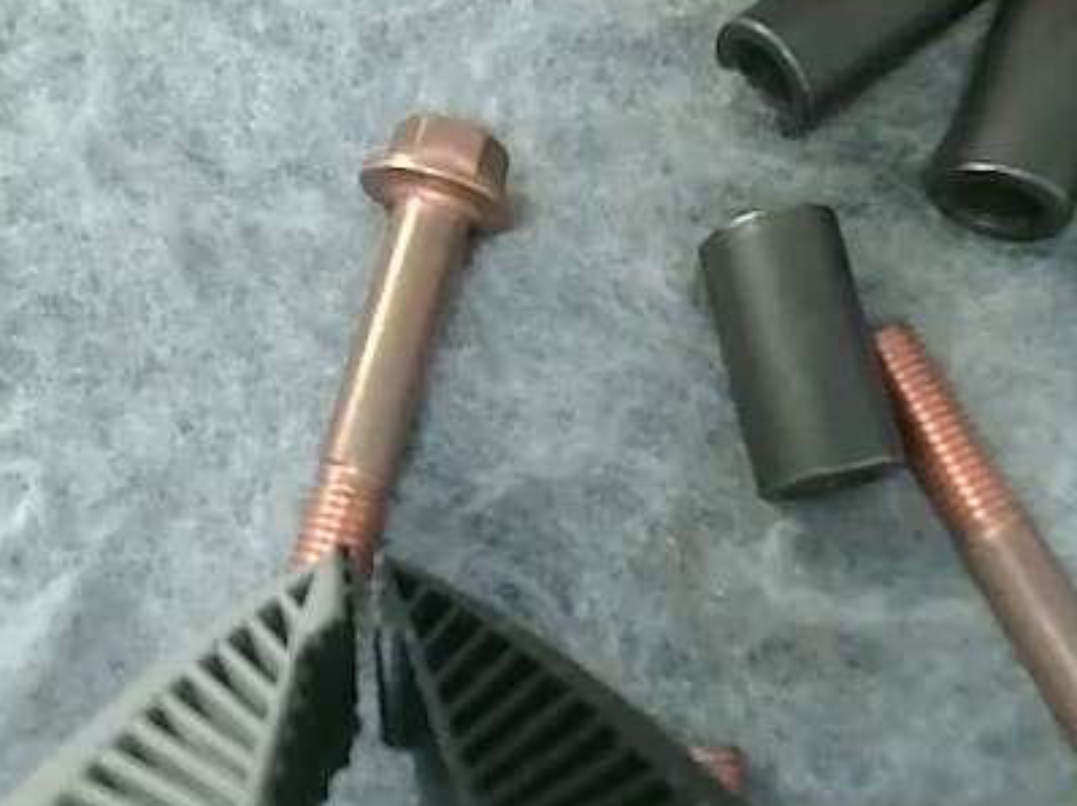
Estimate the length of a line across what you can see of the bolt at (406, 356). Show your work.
True size ≈ 5.3 cm
Edge pixels: (369, 568), (449, 118)
Size in pixels = sqrt((449 - 369)^2 + (568 - 118)^2) = 457 px
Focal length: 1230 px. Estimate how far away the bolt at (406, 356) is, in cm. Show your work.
Distance = focal length * true size / size in pixels = 1230 * 5.3 / 457 = 14.3 cm
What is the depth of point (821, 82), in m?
0.14
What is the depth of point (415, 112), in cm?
15.3
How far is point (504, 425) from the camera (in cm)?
14.7
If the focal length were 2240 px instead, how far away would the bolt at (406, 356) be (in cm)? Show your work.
Distance = focal length * true size / size in pixels = 2240 * 5.3 / 457 = 26.0 cm
